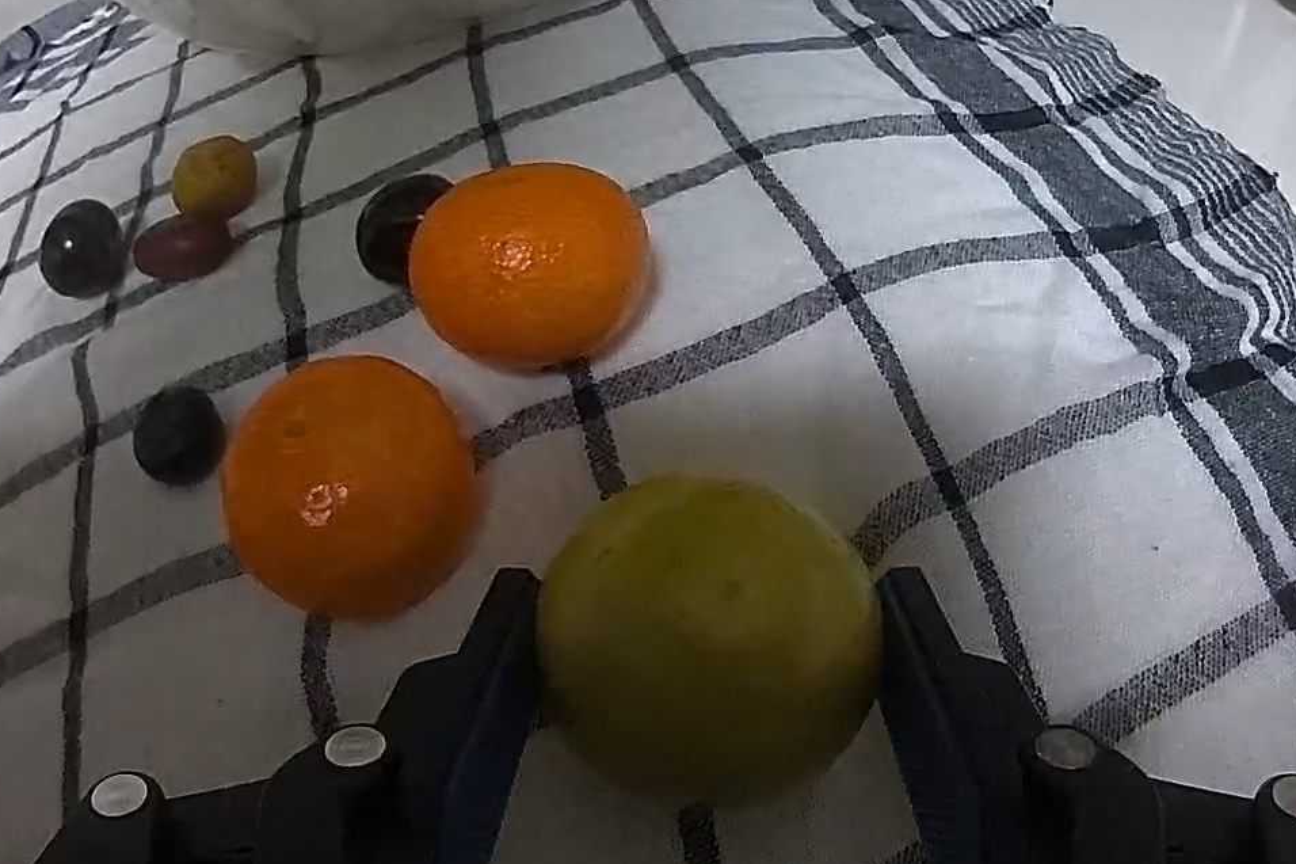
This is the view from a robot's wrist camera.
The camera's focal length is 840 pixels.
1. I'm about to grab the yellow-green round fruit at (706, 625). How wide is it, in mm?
42 mm
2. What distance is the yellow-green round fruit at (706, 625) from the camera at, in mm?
91 mm
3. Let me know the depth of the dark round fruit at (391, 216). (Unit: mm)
177 mm
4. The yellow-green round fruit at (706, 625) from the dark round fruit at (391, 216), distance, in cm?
13 cm
